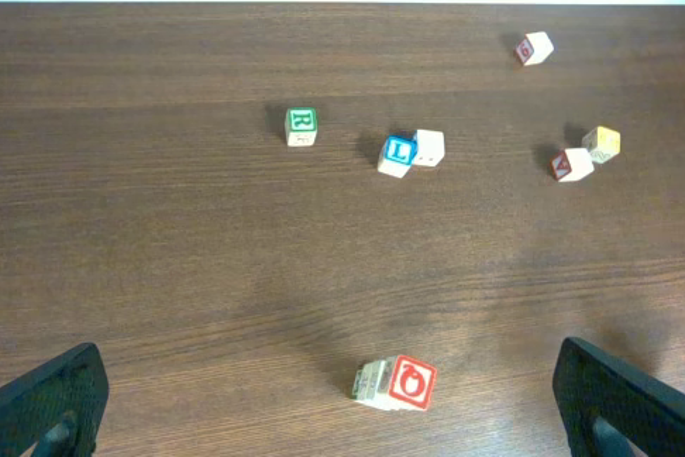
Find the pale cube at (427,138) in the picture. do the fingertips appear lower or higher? The fingertips are lower in the picture.
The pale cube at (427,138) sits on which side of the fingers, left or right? I'm going with right.
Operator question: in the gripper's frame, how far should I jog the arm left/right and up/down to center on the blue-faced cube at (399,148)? To center the blue-faced cube at (399,148) on the tool axis, the gripper moves 71 mm to the right and 93 mm down.
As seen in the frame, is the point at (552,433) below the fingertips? Yes.
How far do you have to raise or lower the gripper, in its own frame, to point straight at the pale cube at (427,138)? The gripper's vertical error to the pale cube at (427,138), expressed in its own frame, is 87 mm down.
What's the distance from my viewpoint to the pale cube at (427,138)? Its depth is about 512 mm.
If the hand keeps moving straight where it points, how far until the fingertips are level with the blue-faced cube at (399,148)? Roughly 405 mm ahead of the tips.
